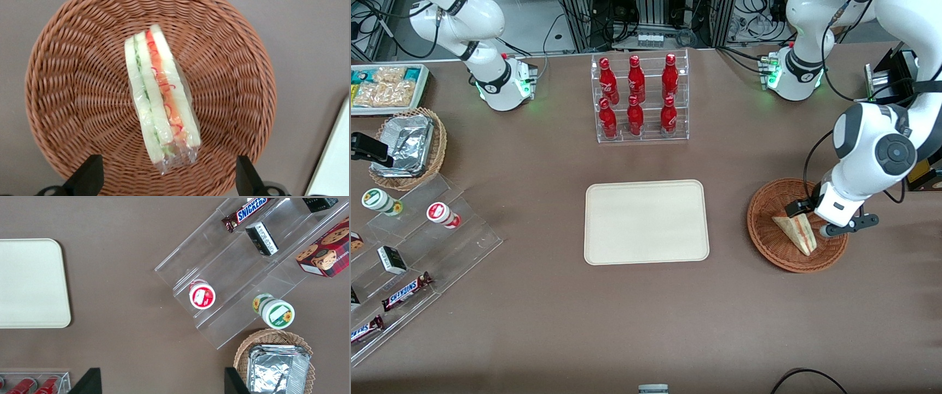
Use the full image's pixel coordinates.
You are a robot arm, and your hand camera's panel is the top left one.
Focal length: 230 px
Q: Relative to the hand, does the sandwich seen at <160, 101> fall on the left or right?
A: Left
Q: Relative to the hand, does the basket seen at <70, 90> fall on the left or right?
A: Left
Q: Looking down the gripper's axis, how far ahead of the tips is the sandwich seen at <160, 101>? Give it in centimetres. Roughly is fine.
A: Roughly 6 centimetres
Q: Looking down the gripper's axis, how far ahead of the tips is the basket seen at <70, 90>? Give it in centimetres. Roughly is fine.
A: Roughly 14 centimetres
